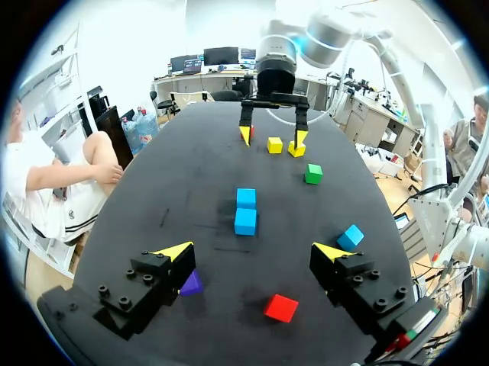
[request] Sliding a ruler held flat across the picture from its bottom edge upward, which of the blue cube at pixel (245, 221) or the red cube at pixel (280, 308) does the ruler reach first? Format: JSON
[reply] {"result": "the red cube"}
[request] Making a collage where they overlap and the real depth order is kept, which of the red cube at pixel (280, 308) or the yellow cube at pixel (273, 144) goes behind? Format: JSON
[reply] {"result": "the yellow cube"}
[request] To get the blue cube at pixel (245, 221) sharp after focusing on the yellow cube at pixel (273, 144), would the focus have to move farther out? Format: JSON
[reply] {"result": "no"}
